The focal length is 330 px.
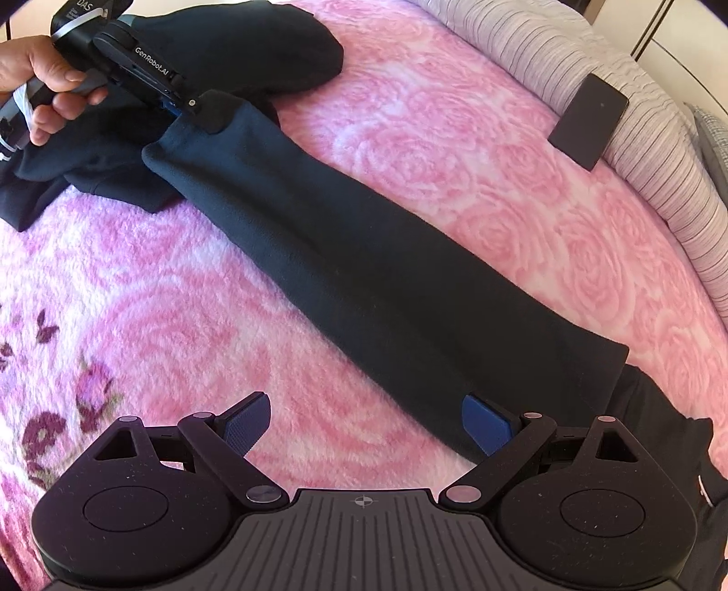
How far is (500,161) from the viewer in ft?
0.98

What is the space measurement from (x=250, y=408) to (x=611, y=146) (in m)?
0.51

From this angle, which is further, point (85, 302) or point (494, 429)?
point (85, 302)

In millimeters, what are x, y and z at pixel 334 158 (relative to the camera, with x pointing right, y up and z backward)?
(-19, 127, -260)

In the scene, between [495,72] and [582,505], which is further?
[495,72]

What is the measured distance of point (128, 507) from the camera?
4.4 centimetres

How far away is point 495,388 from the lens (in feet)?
0.66

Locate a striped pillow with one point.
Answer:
(569, 50)

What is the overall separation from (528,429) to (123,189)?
28.1cm

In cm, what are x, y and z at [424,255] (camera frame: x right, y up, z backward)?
(4.6, 3.9, -22.4)

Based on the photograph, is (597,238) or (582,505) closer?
(582,505)

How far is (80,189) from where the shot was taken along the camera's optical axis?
0.20m

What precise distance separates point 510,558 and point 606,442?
5.7 cm

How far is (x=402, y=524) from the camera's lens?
0.160 ft

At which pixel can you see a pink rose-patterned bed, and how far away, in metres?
(455,182), 0.273 metres

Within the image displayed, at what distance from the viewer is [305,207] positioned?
0.22m

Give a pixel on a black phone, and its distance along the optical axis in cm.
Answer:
(589, 121), 31.9 cm

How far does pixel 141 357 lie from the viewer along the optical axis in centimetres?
17.2

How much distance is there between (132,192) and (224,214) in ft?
0.28

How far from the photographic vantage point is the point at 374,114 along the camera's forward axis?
0.970 feet
